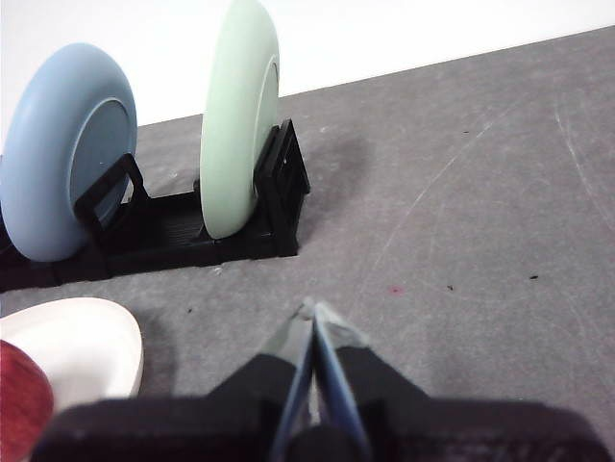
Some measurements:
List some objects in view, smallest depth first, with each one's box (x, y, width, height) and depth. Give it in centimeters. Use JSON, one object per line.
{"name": "red apple", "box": [0, 340, 53, 122], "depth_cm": 24.1}
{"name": "white plate", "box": [200, 0, 80, 239], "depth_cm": 28.5}
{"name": "white plate", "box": [0, 297, 142, 116], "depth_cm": 31.7}
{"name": "blue plate", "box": [0, 43, 136, 219], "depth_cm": 33.5}

